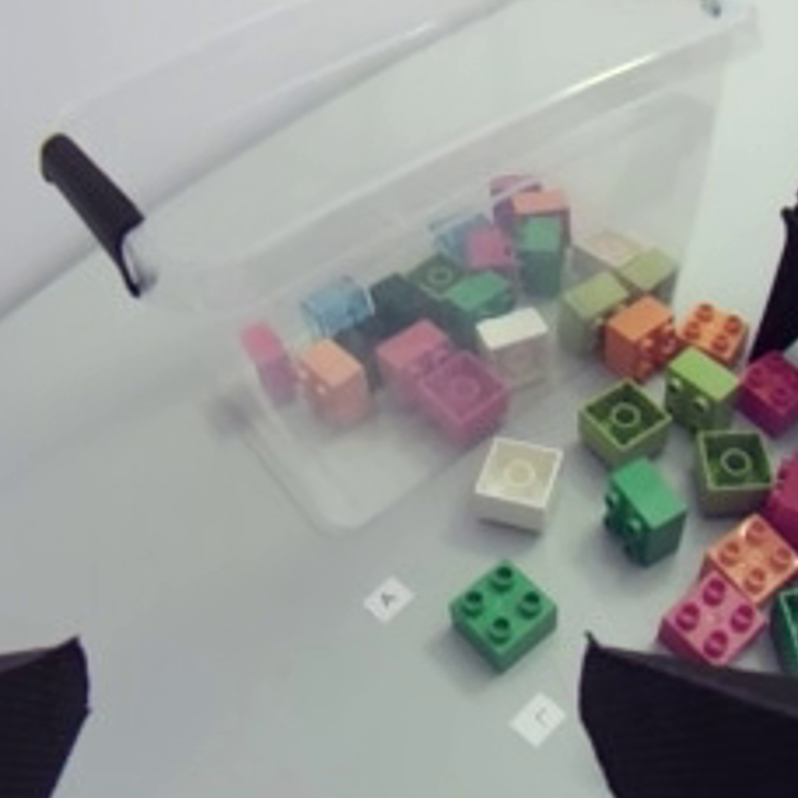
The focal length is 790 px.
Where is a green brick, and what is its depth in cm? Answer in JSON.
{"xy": [498, 610], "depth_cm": 30.4}
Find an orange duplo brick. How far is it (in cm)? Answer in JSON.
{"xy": [638, 344], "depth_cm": 36.2}
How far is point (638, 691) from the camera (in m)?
0.090
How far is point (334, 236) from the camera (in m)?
0.224
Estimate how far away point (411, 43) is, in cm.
38.7
